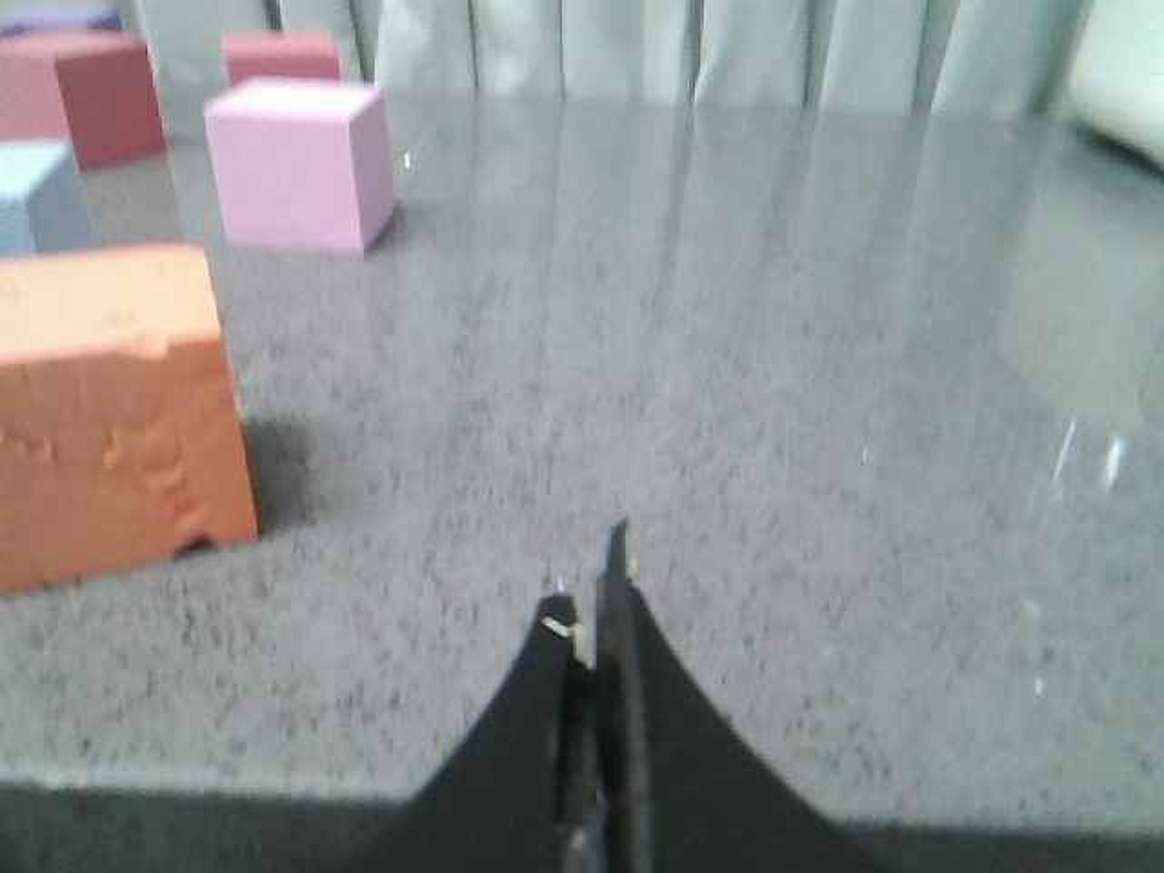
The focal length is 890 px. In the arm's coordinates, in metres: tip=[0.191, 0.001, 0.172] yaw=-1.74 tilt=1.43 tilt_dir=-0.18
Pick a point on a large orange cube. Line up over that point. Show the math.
Large orange cube: pixel (122, 459)
Going straight down, the gripper lands: below the image
Gap right in the image ≈ -0.110 m
Gap up in the image ≈ 0.094 m
Image right, in the arm's axes = (cos(yaw), sin(yaw)) = (cos(-1.74), sin(-1.74)) = (-0.168, -0.986)
Image up, in the arm's axes = (-sin(yaw), cos(yaw)) = (0.986, -0.168)
Move = gap right × image right + gap up × image up = -0.110 × (-0.168, -0.986) + 0.094 × (0.986, -0.168) = (0.111, 0.093) m
New position = tip + move = (0.191, 0.001) + (0.111, 0.093) = (0.302, 0.094) m
Distance to move = √(0.111² + 0.093²) = 0.145 m
Lined up already (within 0.02 m)? 0.145 ≥ 0.02, so no
